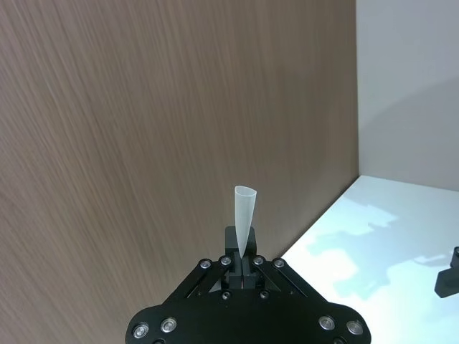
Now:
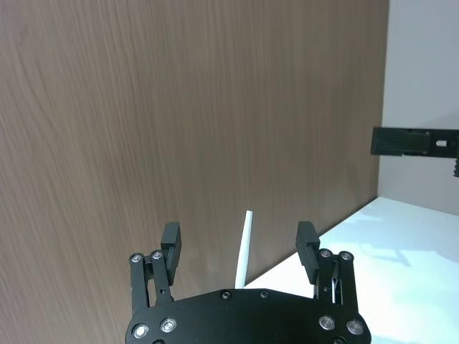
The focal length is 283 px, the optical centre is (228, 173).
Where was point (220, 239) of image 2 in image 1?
[212, 259]
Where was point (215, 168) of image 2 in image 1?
[196, 192]
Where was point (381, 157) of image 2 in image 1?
[359, 136]
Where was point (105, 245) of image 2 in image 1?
[92, 302]
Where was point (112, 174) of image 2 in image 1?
[86, 229]
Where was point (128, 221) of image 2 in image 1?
[112, 271]
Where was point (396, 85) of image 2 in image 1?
[369, 64]
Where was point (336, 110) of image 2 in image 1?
[311, 101]
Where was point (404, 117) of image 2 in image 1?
[378, 96]
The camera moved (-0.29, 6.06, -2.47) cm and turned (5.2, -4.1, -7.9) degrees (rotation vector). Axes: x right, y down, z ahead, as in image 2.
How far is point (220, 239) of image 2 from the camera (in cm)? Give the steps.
In image 1: (212, 259)
Lens distortion: small
Corrected for the turn = (212, 259) rotated by (-5.2, 4.1, 7.9) degrees = (218, 286)
Shift in y = 286 - 239 = 47 px
Pixels from centre = 286 - 173 = 113 px
Depth = (focal length * move down - pixels from centre * move ahead) / shift = (283 * 6.06 - 113 * (-2.47)) / 47 = (1714.98 - (-279.11)) / 47 = 1994.09 / 47 = 42.4 cm
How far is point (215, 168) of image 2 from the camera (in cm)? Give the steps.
In image 1: (196, 192)
Lens distortion: small
Corrected for the turn = (196, 192) rotated by (-5.2, 4.1, 7.9) degrees = (212, 215)
Shift in y = 215 - 168 = 47 px
Pixels from centre = 215 - 173 = 42 px
Depth = (focal length * move down - pixels from centre * move ahead) / shift = (283 * 6.06 - 42 * (-2.47)) / 47 = (1714.98 - (-103.74)) / 47 = 1818.72 / 47 = 38.7 cm
